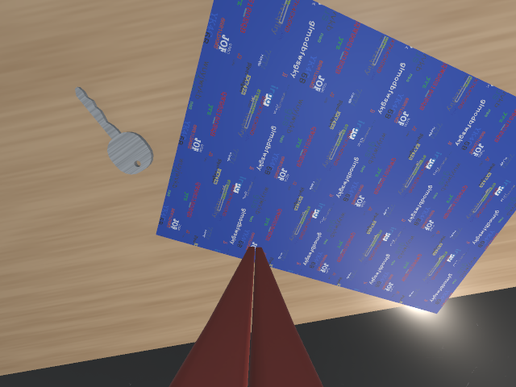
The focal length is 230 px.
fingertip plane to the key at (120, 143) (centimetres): 3.5
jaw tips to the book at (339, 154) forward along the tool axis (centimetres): 3.0
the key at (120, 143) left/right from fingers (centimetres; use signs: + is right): -8.1
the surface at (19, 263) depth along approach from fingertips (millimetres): 33
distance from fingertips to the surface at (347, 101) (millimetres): 97
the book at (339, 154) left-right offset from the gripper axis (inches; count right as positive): 1.9
